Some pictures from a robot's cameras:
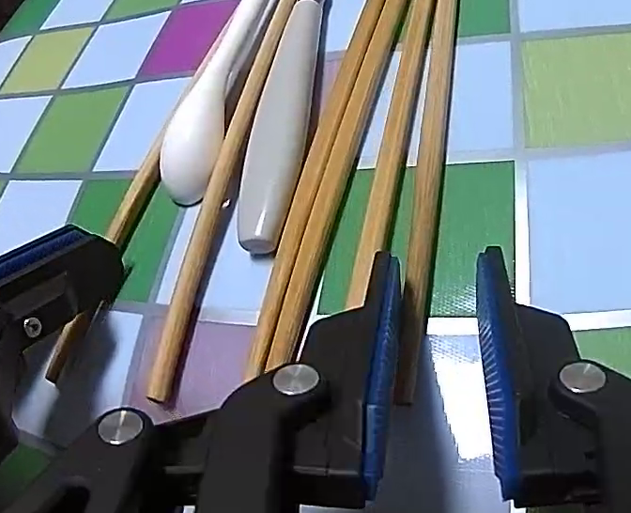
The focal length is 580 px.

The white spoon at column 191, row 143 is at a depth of 6.7 inches.
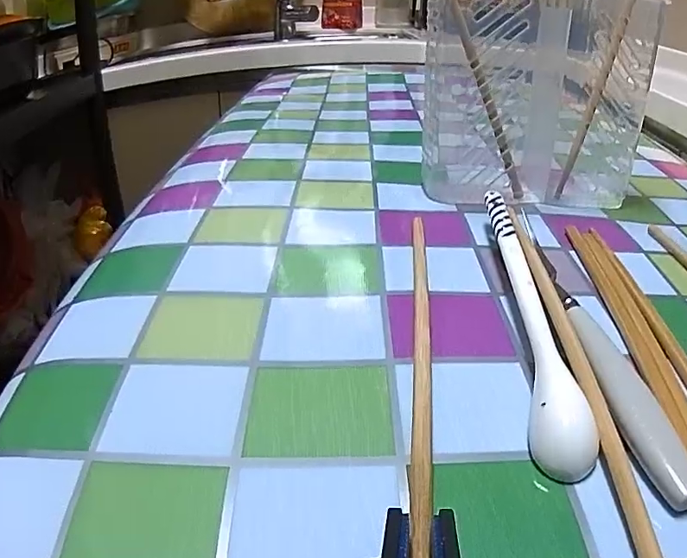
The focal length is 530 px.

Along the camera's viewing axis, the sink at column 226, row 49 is 34.1 inches out.
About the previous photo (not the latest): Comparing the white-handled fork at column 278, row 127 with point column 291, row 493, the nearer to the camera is point column 291, row 493.
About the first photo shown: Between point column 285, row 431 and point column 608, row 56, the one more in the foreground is point column 285, row 431.
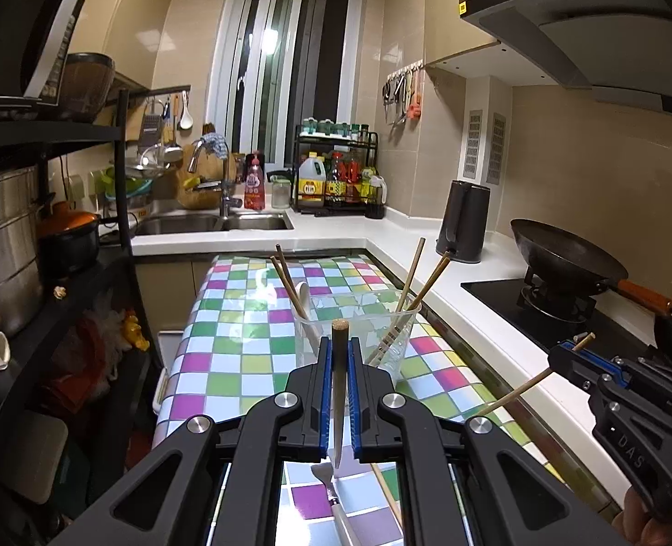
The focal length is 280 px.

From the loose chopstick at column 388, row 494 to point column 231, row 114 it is 62.6 inches.
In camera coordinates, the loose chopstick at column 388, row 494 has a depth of 9.1 inches.
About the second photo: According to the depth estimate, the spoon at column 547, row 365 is 6.5 inches from the camera.
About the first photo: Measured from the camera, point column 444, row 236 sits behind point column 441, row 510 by 1.2 inches.
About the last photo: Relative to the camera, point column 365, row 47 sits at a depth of 45.6 inches.
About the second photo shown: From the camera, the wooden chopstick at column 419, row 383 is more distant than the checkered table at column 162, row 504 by 1.6 inches.
